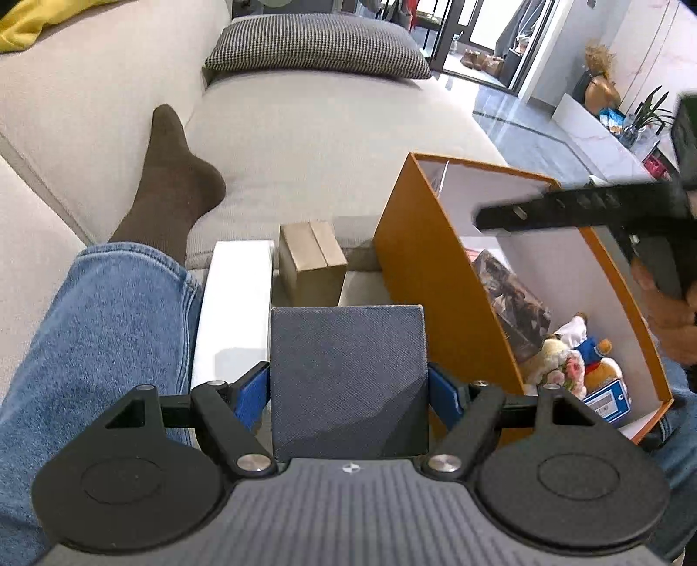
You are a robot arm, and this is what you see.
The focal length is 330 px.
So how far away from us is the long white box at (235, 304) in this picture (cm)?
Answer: ~25.2 centimeters
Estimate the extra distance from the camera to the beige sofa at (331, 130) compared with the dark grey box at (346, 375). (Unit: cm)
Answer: ~35.2 centimeters
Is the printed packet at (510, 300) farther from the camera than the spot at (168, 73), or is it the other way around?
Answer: the spot at (168, 73)
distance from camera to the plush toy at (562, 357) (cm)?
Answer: ~21.9 centimeters
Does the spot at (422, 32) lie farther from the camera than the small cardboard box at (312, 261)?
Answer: yep
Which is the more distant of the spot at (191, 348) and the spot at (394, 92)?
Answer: the spot at (394, 92)
